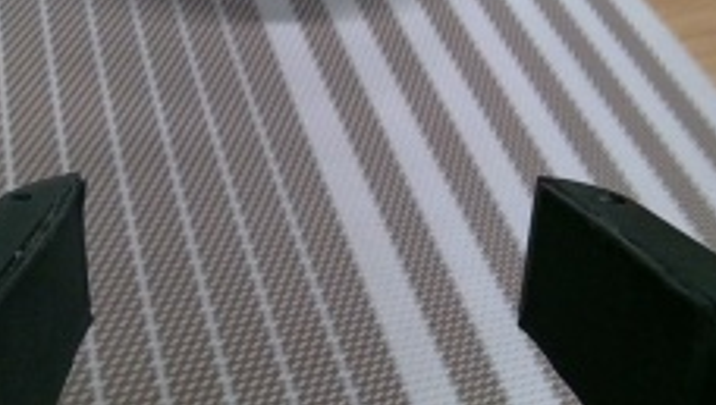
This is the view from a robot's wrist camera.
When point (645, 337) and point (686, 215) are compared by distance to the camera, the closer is point (645, 337).
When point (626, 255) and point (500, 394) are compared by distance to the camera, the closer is point (626, 255).
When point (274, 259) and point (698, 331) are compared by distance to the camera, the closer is point (698, 331).
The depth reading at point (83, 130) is 16 cm.
